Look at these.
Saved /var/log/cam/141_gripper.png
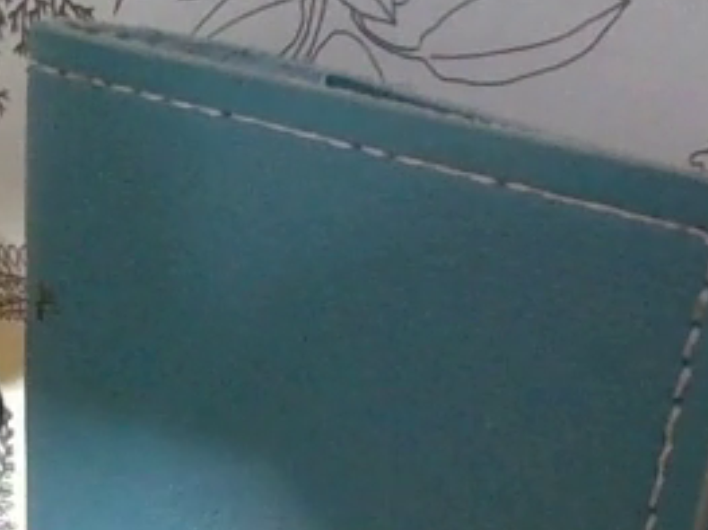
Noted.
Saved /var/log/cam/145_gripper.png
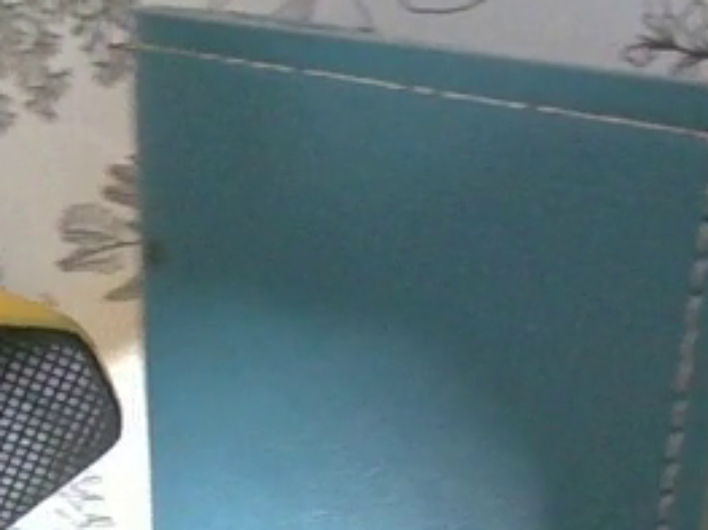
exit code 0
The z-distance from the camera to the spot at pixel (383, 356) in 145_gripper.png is 9.8 centimetres.
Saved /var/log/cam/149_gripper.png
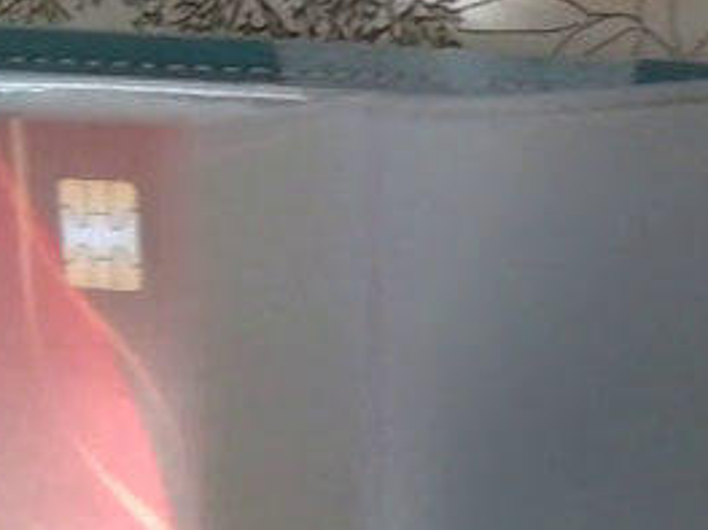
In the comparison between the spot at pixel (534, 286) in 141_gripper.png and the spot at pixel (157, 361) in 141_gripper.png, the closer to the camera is the spot at pixel (534, 286) in 141_gripper.png.
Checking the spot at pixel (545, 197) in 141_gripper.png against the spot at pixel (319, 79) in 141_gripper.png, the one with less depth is the spot at pixel (545, 197) in 141_gripper.png.
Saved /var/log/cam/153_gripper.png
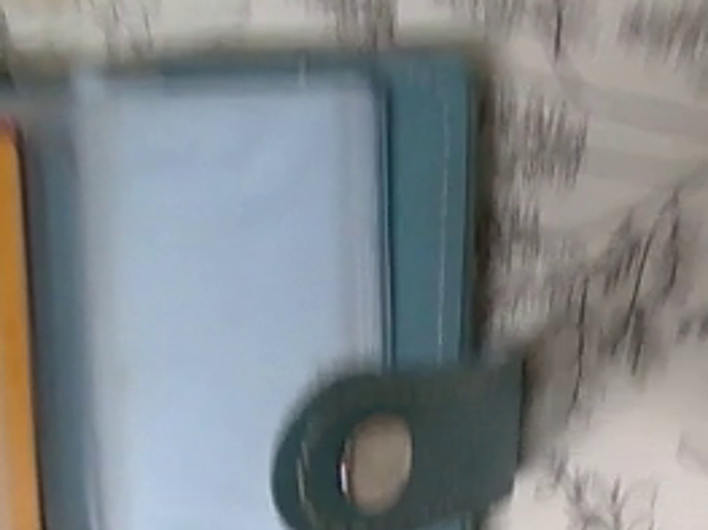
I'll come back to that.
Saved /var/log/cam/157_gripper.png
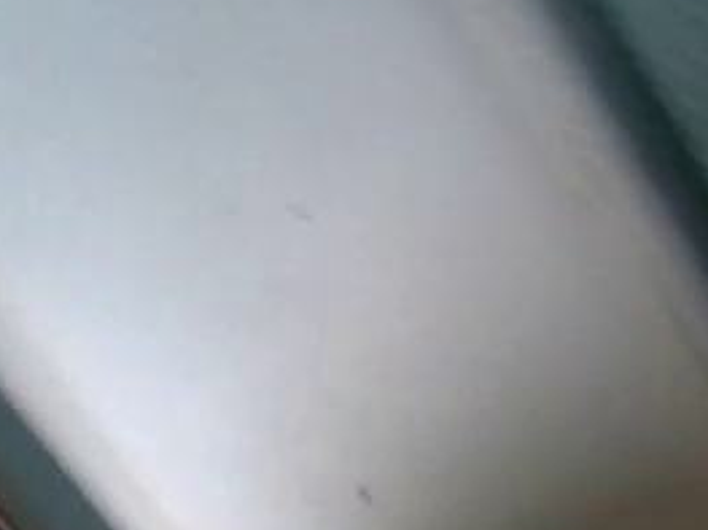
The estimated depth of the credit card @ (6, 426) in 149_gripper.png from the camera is 12.0 centimetres.
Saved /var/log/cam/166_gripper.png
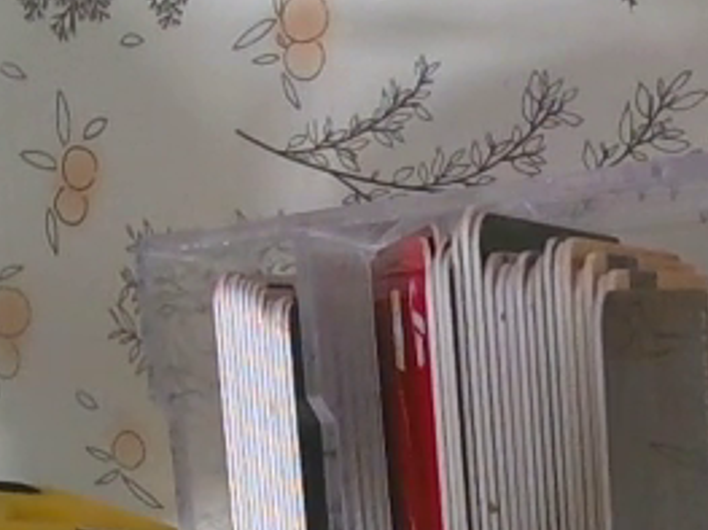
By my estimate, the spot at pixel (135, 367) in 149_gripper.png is 11.2 centimetres from the camera.
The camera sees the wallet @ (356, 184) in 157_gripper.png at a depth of 6.6 centimetres.
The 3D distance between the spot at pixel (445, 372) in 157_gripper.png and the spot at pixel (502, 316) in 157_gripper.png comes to 0.6 centimetres.
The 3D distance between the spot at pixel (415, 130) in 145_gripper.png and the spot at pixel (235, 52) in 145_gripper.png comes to 2.1 centimetres.
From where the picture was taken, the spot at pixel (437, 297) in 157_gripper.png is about 6.6 centimetres away.
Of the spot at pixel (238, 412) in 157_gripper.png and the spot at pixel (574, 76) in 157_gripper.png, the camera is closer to the spot at pixel (574, 76) in 157_gripper.png.
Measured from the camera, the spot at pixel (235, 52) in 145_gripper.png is 10.3 centimetres away.
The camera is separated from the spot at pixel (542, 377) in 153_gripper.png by 15.0 centimetres.
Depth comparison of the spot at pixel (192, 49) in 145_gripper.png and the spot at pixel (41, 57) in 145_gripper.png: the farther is the spot at pixel (41, 57) in 145_gripper.png.
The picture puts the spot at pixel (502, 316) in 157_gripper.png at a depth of 6.4 centimetres.
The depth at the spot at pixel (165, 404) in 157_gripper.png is 8.1 centimetres.
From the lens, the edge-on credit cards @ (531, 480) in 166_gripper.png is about 8.5 centimetres away.
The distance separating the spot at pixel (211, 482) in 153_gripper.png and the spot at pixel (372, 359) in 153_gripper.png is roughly 4.0 centimetres.
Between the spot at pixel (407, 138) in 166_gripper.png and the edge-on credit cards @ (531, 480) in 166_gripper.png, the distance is 11.2 centimetres.
